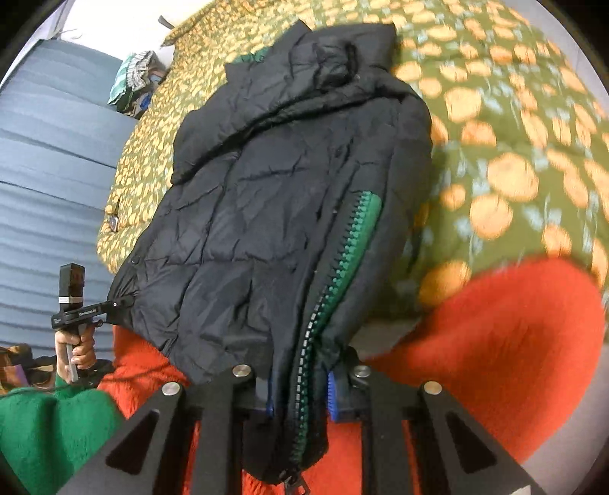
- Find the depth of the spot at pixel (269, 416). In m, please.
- 0.065 m
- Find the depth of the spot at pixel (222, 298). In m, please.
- 0.201 m
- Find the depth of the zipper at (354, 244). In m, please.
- 0.095 m
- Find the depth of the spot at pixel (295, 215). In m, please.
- 0.194 m
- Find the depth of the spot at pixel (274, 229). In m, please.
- 0.201 m
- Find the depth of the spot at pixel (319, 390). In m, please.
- 0.081 m
